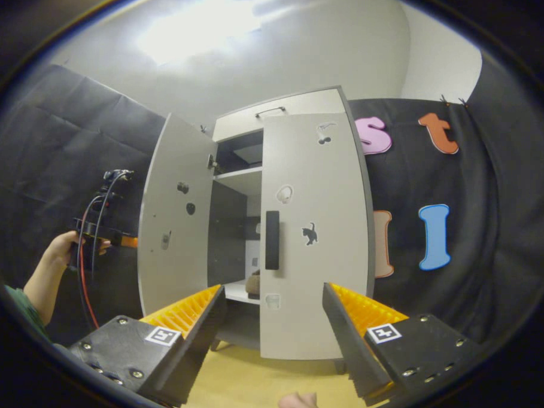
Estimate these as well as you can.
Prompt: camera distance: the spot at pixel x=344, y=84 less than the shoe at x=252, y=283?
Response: No

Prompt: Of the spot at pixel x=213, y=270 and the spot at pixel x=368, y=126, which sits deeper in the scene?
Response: spot at pixel x=368, y=126

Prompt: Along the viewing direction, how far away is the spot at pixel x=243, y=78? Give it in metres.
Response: 1.397

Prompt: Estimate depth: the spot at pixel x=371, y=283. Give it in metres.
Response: 0.373

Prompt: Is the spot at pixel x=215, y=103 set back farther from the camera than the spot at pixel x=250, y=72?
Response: Yes

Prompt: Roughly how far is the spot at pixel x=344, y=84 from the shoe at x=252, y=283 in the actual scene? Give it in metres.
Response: 2.046

